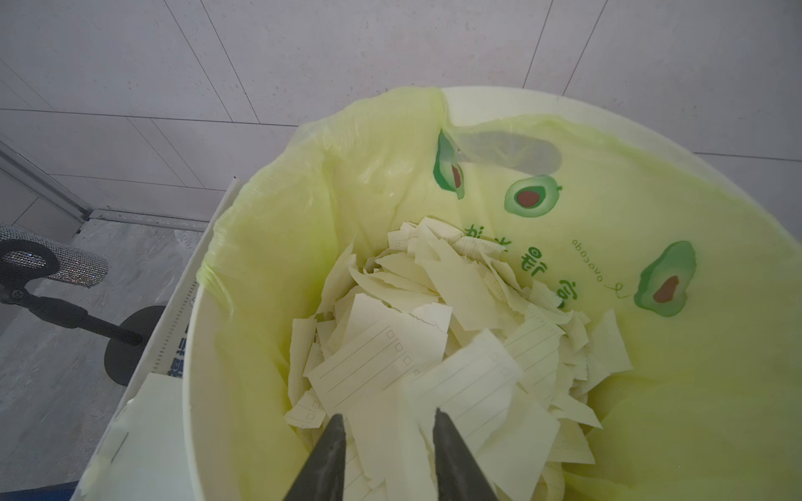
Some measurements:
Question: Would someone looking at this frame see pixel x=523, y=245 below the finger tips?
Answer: no

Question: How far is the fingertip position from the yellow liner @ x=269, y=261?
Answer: 4.3 in

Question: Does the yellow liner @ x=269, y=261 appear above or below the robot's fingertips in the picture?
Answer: above

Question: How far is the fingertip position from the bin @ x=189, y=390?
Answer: 3.1 in

